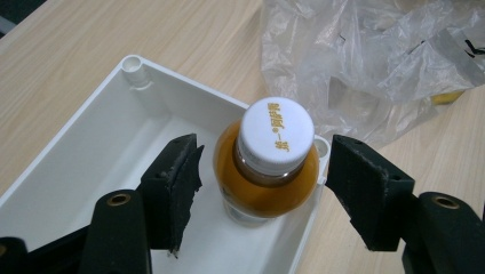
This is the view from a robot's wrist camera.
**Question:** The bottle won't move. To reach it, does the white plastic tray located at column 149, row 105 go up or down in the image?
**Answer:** down

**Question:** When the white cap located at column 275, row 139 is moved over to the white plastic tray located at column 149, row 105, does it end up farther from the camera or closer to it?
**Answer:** farther

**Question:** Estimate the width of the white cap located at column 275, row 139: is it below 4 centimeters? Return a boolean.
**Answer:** true

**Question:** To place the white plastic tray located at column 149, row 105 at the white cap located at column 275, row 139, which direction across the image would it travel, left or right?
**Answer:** right

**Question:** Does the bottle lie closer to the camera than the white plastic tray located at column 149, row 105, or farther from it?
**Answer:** closer

